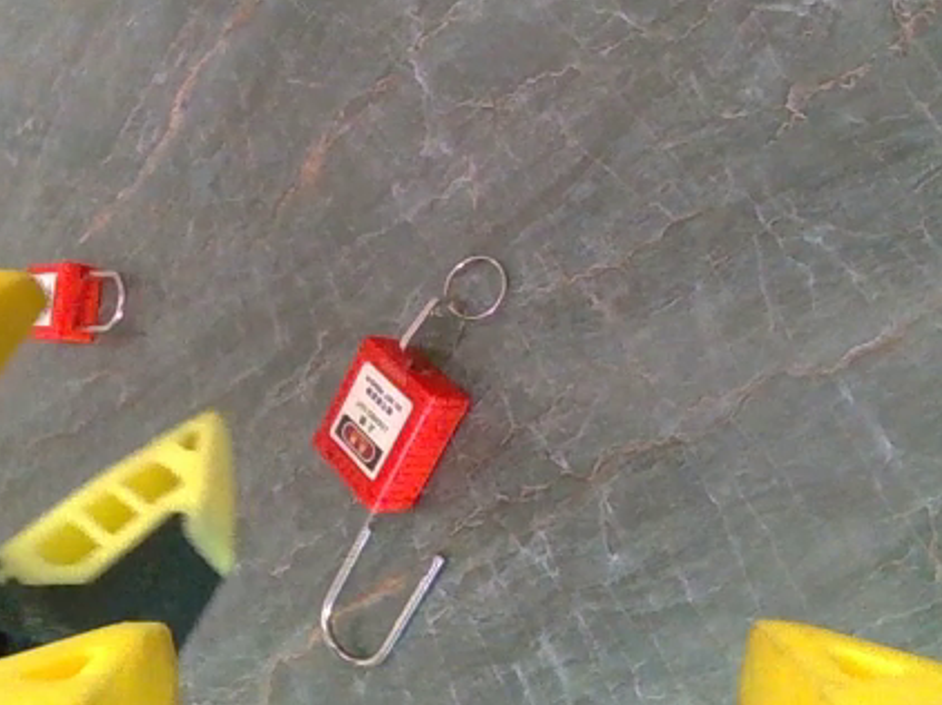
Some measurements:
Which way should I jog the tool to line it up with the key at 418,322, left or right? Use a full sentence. The lateral correction needed for the key at 418,322 is to the left.
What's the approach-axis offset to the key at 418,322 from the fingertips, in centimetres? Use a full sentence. The forward distance from the fingertips along the approach axis to the key at 418,322 is 20.8 centimeters.
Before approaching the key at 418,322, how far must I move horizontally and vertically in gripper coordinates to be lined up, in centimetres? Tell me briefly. Go 1.3 centimeters left and 5.7 centimeters down.
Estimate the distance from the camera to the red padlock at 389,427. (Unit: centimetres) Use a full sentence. The red padlock at 389,427 has a depth from the camera of 27.9 centimeters.
